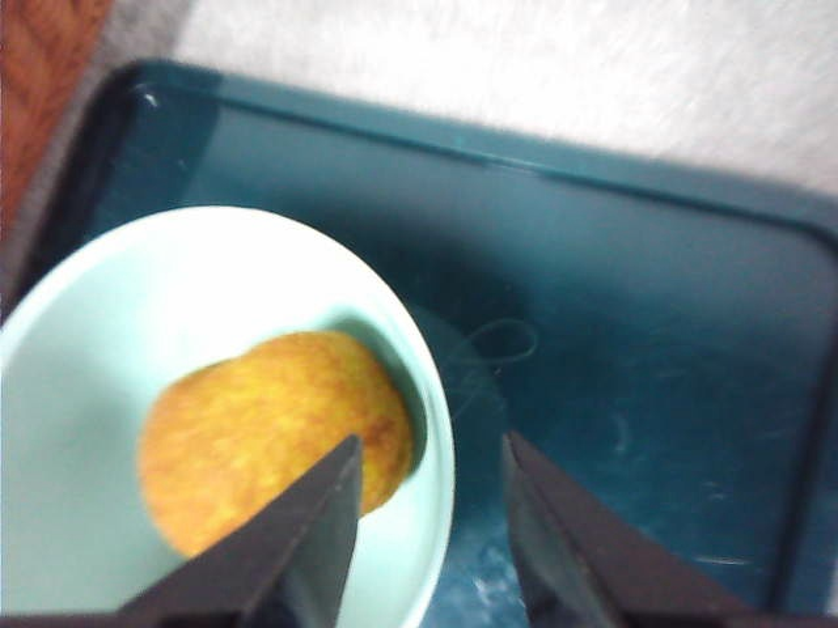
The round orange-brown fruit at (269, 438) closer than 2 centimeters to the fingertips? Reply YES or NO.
NO

